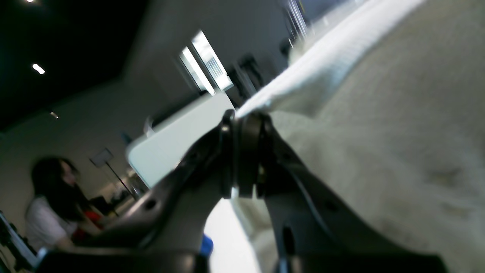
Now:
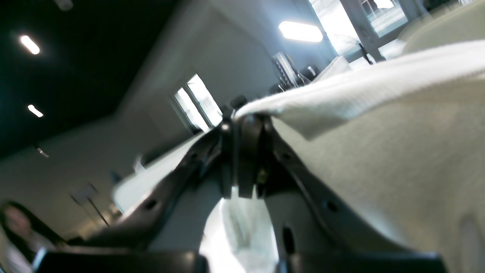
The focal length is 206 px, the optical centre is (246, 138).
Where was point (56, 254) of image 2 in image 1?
on the gripper
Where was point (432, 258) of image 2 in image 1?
on the gripper
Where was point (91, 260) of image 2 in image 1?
on the gripper
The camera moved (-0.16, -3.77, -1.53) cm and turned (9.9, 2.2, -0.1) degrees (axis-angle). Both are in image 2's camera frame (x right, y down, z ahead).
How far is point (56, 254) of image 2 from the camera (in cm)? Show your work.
In image 1: it moves with the camera, so can't triangulate
Depth ≈ 3.9 cm
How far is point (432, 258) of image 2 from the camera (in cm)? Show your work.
In image 1: it moves with the camera, so can't triangulate
Depth ≈ 3.9 cm
